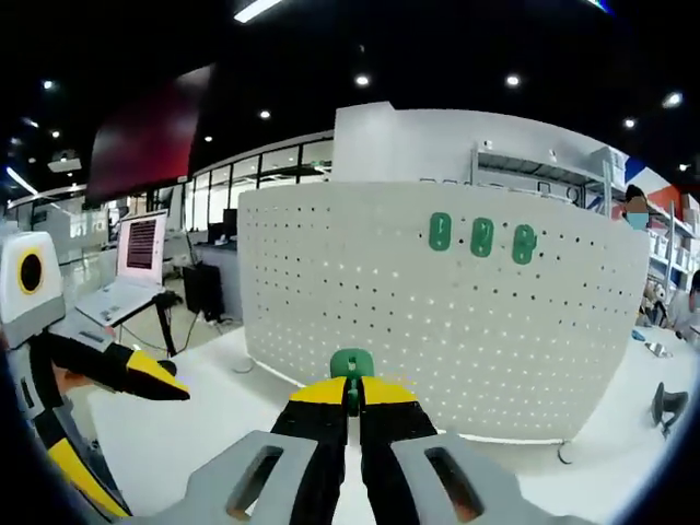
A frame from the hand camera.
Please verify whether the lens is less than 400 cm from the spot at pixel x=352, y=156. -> yes
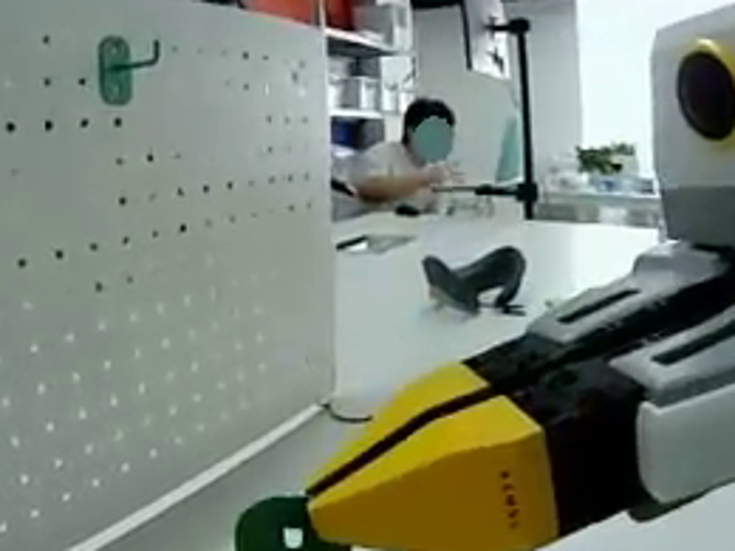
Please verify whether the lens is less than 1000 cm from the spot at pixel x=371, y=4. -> yes
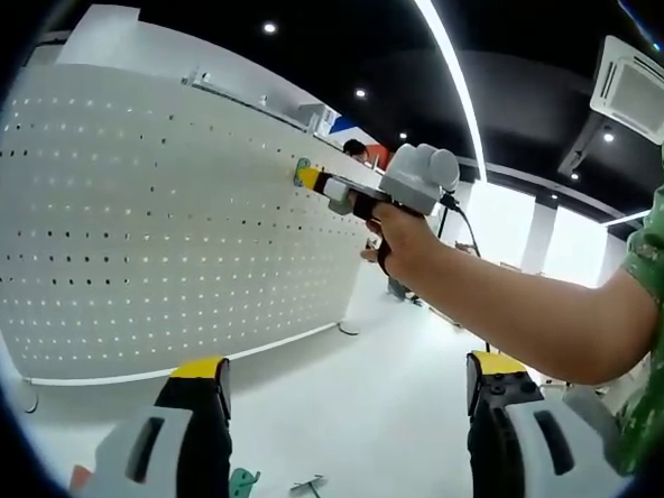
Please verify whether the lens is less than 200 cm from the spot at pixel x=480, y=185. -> no
